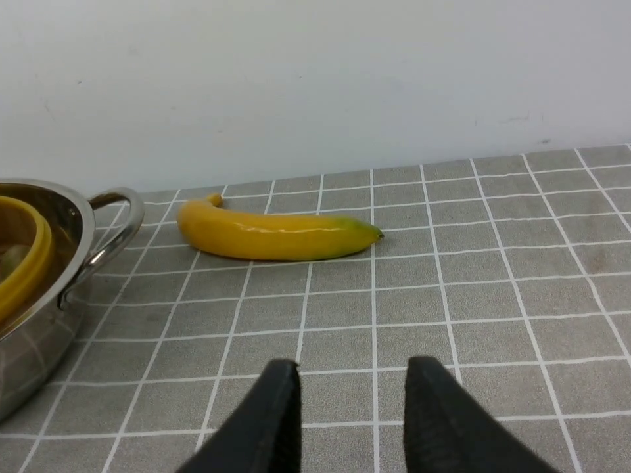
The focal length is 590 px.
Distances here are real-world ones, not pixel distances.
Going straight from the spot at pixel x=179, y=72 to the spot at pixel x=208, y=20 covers 5.4 centimeters.
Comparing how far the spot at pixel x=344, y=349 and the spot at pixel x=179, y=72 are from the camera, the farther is the spot at pixel x=179, y=72.
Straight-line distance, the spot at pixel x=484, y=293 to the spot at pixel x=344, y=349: 10.1 centimeters.
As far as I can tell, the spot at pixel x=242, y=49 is 50.4 centimeters from the camera.
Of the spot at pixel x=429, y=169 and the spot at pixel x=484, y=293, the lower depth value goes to the spot at pixel x=484, y=293.
